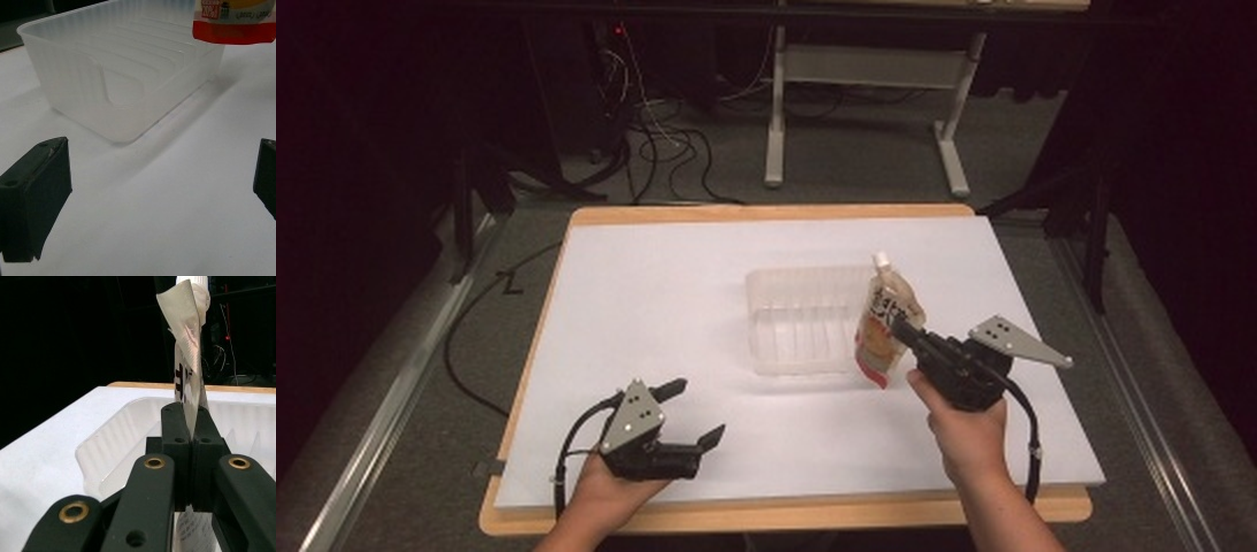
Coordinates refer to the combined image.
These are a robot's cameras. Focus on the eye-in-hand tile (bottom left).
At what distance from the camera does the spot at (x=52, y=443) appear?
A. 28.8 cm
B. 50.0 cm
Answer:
B. 50.0 cm
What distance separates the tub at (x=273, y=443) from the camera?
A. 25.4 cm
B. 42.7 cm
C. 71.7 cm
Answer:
A. 25.4 cm
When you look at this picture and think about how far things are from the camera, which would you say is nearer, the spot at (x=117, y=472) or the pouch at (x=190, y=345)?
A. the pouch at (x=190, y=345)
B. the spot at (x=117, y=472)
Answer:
A. the pouch at (x=190, y=345)
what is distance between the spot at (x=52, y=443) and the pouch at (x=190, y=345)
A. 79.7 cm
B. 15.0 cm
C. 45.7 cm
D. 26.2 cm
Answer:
C. 45.7 cm
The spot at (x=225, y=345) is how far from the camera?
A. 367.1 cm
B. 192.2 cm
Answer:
B. 192.2 cm
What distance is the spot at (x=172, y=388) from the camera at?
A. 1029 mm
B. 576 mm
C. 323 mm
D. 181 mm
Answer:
B. 576 mm
